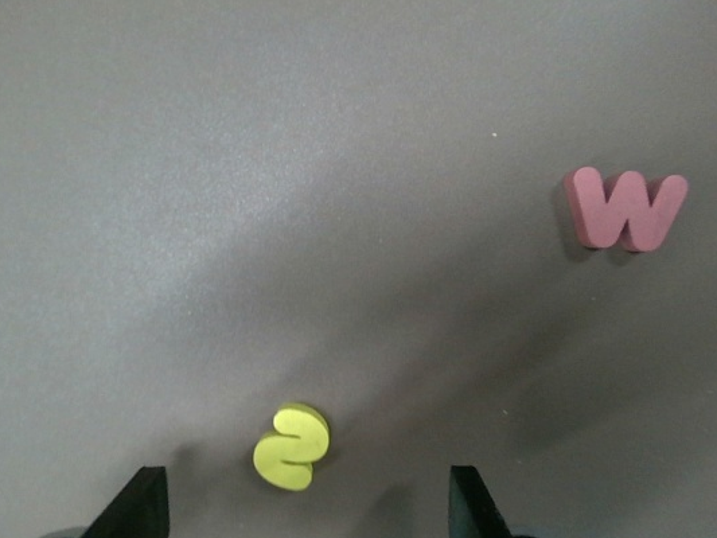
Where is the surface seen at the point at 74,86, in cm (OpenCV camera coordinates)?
(-8.6, -5.5, 15.6)

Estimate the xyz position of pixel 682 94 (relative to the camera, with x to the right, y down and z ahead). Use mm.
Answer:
(103, -55, 170)

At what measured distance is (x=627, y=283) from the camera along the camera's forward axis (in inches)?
6.75

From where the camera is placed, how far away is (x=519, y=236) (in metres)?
0.168

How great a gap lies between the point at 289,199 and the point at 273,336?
0.142ft

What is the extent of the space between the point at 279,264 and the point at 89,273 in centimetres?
5.9

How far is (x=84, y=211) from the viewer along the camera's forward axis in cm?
15.8

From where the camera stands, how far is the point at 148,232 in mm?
159

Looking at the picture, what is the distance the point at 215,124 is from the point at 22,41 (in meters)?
0.062

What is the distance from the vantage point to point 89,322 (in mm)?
159

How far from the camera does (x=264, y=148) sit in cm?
16.1

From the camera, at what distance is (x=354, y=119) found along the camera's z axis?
6.40 inches

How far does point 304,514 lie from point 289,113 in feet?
0.420

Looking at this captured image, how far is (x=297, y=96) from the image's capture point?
0.528ft

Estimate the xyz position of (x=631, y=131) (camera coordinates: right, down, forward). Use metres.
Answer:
(0.087, -0.044, 0.169)

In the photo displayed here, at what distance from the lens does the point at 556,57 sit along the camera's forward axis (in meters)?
0.166

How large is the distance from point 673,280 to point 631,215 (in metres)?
0.028

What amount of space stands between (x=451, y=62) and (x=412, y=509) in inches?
5.65
